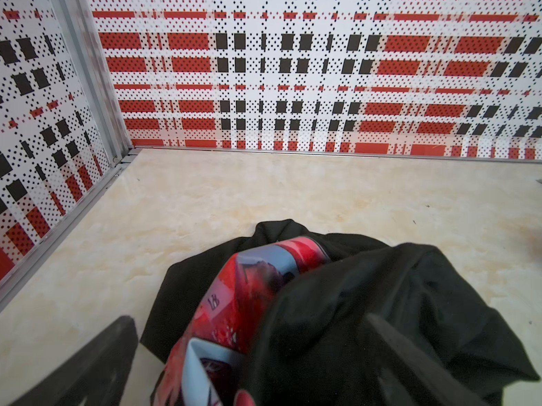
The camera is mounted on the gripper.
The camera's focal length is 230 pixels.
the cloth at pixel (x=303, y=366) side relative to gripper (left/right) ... Right
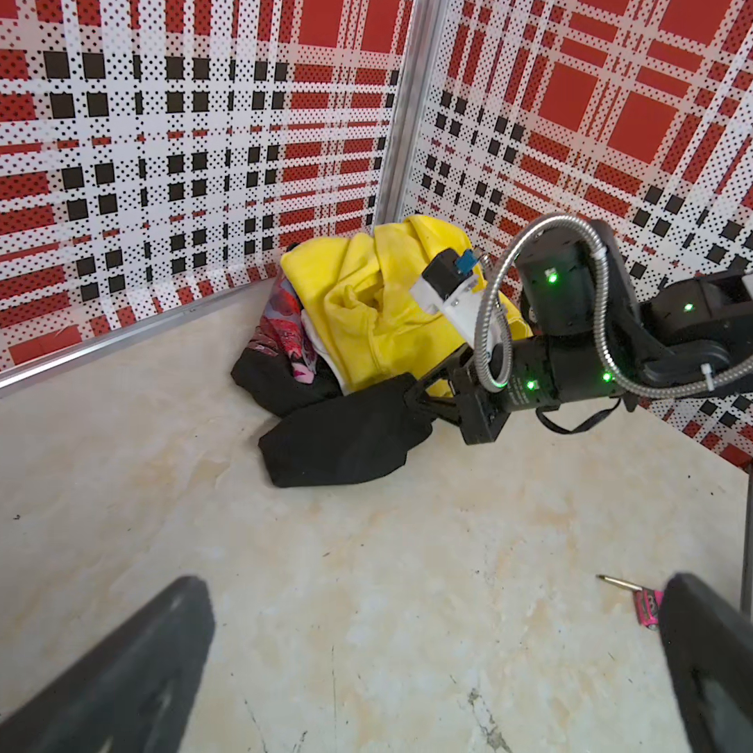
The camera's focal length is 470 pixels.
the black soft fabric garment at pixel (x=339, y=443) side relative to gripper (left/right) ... Left
